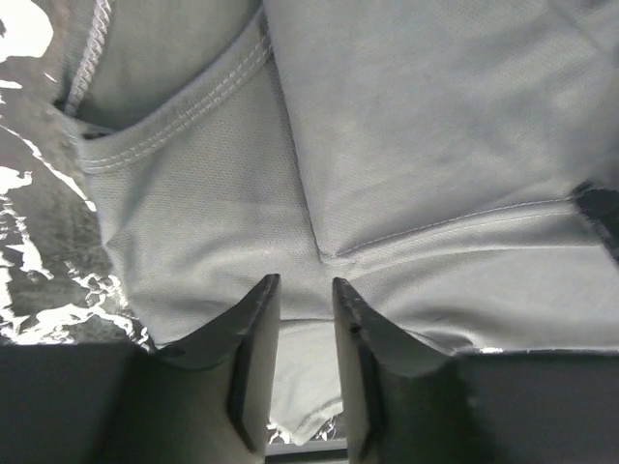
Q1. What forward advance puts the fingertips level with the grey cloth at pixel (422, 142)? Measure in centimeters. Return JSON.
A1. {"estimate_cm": 5.8}

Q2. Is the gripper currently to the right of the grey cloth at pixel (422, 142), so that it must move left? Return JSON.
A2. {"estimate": false}

